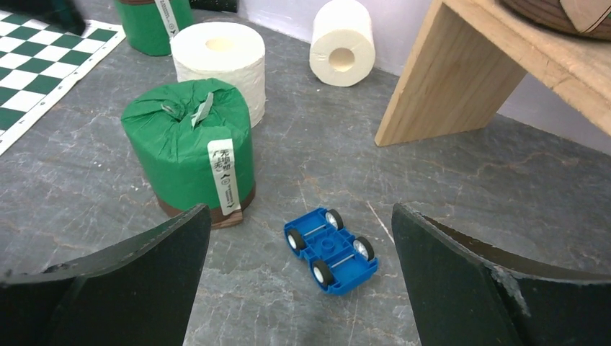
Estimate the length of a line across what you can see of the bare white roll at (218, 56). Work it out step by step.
Actual size ≈ 12.2 cm
Edge pixels: (178, 32), (264, 85)
Apparent size = √((264 − 178)² + (85 − 32)²) = 101 px
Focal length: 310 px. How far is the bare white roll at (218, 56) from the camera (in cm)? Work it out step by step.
Depth = focal length × actual size / apparent size = 310 × 12.2 / 101 = 37.4 cm
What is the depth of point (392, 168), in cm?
42.2
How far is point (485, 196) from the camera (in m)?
0.410
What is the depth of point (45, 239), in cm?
30.9
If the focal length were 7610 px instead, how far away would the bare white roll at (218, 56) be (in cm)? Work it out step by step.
Depth = focal length × actual size / apparent size = 7610 × 12.2 / 101 = 919.2 cm
